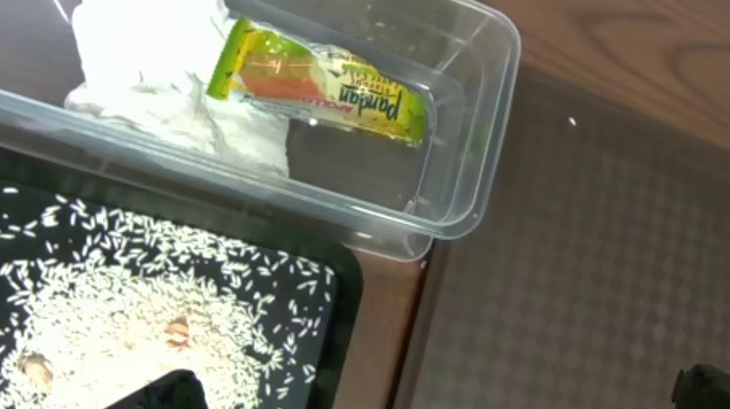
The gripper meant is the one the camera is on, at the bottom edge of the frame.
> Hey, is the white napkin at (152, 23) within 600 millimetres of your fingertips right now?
Yep.
